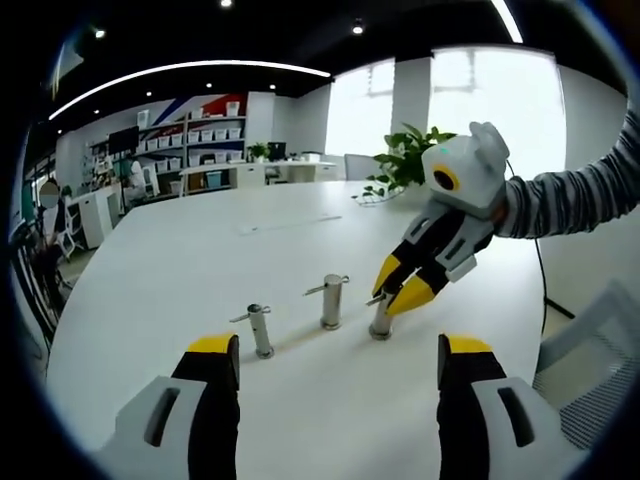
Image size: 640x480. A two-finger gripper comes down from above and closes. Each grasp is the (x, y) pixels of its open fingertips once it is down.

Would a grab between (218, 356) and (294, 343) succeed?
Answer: No

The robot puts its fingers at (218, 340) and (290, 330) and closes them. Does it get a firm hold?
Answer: Yes

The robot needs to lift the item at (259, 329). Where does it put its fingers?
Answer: [[222, 334], [285, 333]]

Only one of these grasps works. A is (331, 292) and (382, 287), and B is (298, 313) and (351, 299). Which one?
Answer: B

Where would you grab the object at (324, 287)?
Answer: [[288, 294], [361, 306]]

